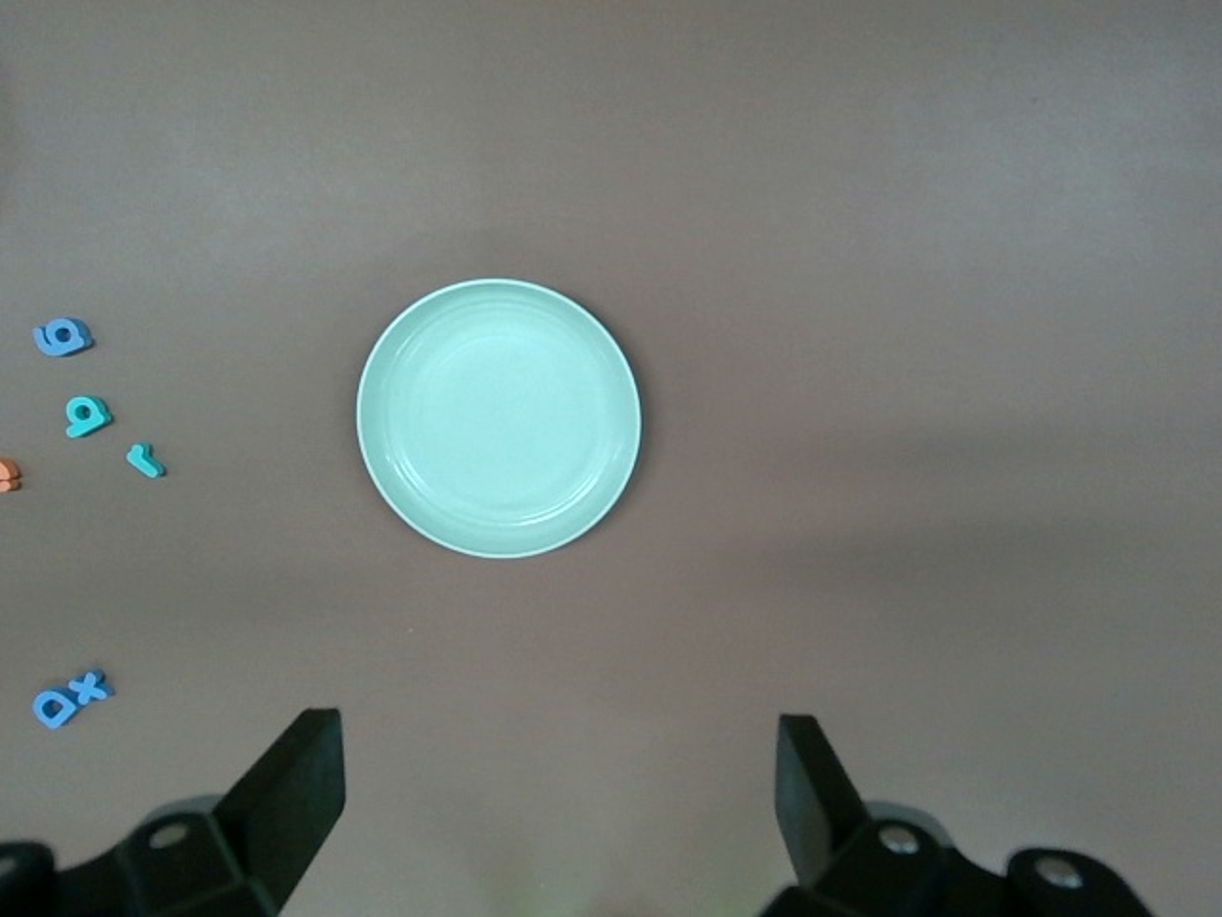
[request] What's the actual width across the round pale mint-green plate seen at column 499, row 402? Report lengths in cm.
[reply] 20 cm.
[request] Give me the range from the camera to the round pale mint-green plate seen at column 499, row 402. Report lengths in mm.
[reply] 533 mm.
